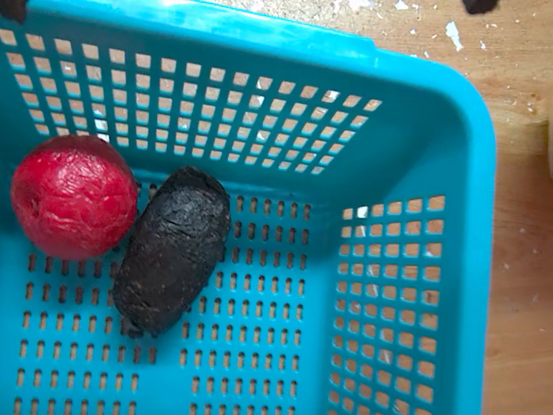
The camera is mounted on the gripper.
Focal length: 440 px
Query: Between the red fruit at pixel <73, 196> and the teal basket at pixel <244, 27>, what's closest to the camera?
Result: the teal basket
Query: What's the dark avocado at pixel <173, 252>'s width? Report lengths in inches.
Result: about 1.9 in
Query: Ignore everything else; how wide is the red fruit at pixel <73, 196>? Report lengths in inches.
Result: about 2.3 in
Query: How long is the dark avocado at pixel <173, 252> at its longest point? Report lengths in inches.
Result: about 3.4 in
